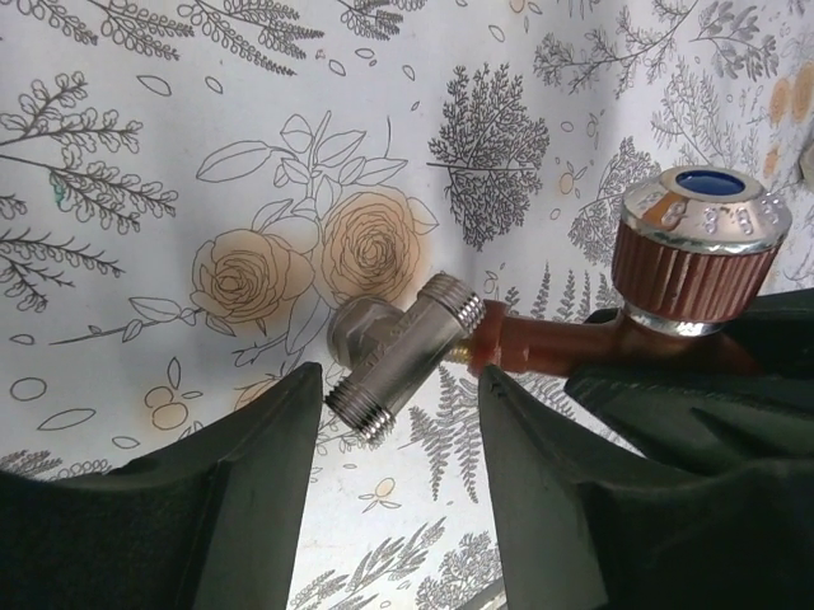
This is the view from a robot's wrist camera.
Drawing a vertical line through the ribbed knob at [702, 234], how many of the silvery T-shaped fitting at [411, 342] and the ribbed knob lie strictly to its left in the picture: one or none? one
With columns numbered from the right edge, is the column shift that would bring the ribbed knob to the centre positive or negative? positive
